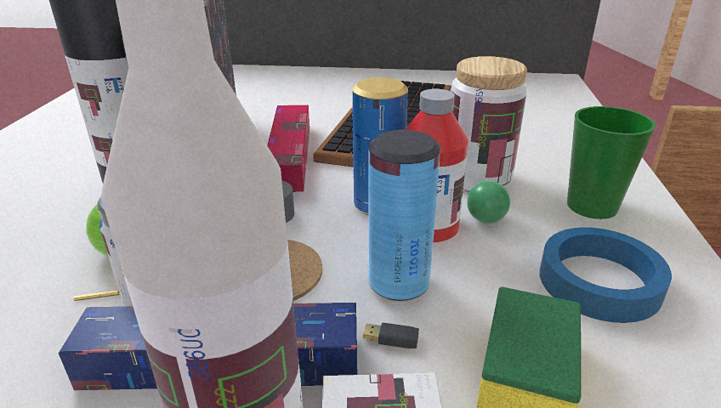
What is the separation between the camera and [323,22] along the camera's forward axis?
96.3 cm

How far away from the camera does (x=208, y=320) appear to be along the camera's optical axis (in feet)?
0.74

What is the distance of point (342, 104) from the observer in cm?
83.3

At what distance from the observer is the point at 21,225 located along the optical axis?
54.2 cm

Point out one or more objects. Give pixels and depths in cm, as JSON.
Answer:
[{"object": "jar", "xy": [490, 116], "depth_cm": 53.8}, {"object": "cup", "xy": [605, 158], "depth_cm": 50.5}, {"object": "sponge", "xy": [532, 353], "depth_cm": 34.1}, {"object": "plug", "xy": [393, 335], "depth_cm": 39.4}]

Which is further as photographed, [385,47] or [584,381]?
[385,47]

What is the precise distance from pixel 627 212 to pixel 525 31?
489 millimetres

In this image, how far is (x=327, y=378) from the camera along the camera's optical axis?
339 millimetres

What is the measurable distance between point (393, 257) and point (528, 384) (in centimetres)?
13.8

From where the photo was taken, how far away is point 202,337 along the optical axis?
231 mm

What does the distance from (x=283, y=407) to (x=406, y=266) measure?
16.7cm

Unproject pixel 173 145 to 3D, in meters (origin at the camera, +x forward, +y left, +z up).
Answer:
(0.197, 0.069, 0.022)

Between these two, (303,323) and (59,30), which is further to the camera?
(59,30)

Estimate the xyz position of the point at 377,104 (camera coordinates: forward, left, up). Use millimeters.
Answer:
(485, -15, 91)

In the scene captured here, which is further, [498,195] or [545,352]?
[498,195]

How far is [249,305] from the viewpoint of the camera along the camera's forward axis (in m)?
0.23

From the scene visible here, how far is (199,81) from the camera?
0.653ft

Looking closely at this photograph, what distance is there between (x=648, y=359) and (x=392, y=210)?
0.705 feet
